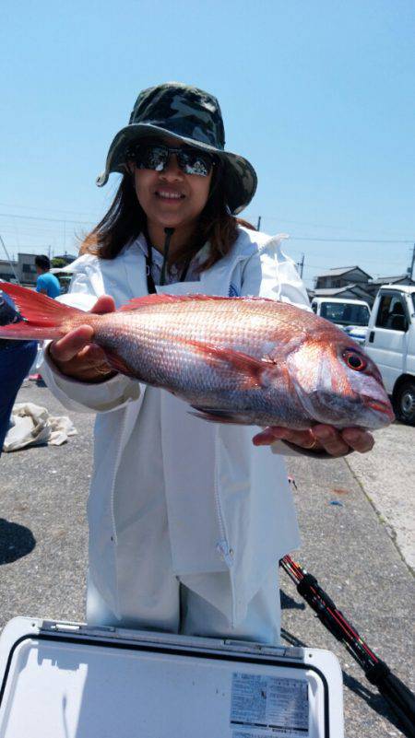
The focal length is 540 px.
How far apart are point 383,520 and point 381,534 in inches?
13.1

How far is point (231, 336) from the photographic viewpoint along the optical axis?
4.74 ft

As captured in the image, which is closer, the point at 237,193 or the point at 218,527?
the point at 218,527

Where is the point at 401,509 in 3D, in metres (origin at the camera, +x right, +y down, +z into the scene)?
(1.87, 1.36, 5.18)

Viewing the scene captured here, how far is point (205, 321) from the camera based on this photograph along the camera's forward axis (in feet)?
4.91

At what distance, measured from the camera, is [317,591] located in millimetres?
2719

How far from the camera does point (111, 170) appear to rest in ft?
6.52

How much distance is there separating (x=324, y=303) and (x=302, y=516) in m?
11.4

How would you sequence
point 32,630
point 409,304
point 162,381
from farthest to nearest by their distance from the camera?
point 409,304
point 32,630
point 162,381

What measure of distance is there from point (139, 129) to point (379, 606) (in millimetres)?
3244

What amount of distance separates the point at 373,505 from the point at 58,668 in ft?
13.7

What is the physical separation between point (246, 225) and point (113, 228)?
495 millimetres

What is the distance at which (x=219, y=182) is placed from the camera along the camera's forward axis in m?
1.95

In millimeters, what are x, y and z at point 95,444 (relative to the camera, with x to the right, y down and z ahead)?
(-379, 256, 1821)

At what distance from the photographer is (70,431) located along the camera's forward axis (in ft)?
22.6

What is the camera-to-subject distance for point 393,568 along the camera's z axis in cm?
404

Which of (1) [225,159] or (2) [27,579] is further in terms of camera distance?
(2) [27,579]

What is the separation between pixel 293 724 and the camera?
1583 millimetres

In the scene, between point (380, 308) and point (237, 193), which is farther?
point (380, 308)

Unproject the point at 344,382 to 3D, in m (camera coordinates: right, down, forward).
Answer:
(0.34, 0.03, 1.33)

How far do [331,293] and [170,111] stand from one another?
132 ft

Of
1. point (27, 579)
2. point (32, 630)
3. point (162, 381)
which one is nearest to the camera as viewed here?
point (162, 381)

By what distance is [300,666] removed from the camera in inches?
65.6
